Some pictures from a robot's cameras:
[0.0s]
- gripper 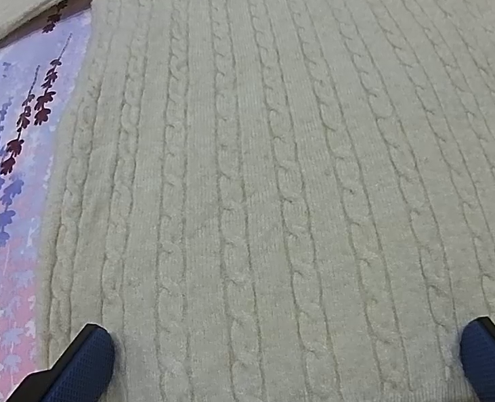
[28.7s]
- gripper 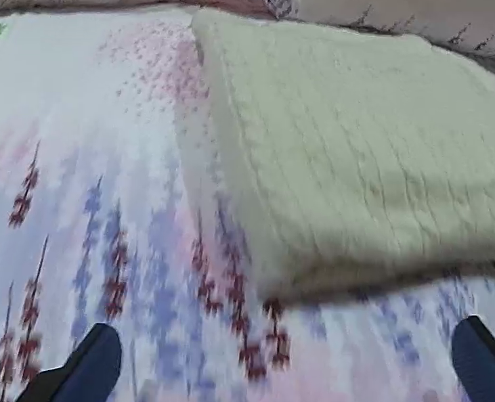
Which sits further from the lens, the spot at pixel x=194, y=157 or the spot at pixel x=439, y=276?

The spot at pixel x=194, y=157 is the farther one.

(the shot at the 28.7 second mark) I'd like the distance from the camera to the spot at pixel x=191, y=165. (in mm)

I'd say 218 millimeters.

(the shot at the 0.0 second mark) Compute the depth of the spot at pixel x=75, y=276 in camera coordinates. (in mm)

It's about 120 millimeters away.

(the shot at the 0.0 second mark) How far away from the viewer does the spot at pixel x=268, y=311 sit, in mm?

Looks like 107 millimeters.

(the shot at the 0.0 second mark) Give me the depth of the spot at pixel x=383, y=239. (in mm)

113 millimeters or so.

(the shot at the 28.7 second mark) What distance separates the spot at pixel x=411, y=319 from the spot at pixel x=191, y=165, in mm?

Estimated: 133 millimeters.

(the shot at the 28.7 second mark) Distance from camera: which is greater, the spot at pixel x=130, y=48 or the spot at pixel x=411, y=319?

The spot at pixel x=130, y=48 is the farther one.

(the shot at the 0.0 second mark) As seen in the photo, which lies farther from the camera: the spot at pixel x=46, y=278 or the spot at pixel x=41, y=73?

The spot at pixel x=41, y=73 is the more distant one.

